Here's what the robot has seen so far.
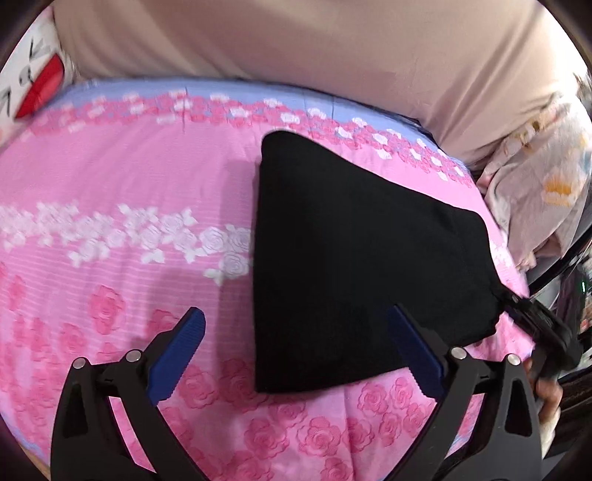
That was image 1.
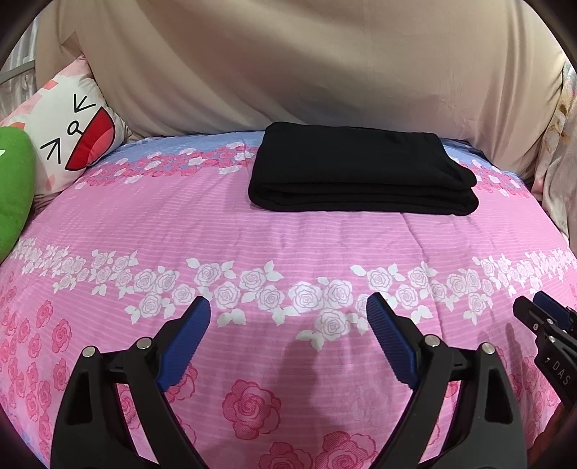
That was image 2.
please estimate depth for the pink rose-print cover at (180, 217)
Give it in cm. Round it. 25
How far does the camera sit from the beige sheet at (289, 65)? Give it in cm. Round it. 32
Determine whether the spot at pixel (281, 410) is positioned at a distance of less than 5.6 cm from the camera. No.
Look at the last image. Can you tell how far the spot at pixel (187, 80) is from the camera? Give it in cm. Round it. 37
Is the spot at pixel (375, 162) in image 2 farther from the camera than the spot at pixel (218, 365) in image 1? Yes.
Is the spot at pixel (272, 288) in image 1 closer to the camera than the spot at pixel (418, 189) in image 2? Yes.
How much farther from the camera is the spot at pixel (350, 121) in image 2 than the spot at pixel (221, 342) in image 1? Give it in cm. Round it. 27
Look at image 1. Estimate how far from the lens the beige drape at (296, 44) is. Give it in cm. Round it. 30
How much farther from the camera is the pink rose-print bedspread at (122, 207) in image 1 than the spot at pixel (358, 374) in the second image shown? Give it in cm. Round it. 6
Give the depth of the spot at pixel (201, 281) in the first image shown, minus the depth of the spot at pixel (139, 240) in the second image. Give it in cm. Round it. -5
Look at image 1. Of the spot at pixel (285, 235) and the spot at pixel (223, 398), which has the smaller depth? spot at pixel (223, 398)
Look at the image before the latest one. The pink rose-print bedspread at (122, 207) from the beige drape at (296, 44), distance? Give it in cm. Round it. 39
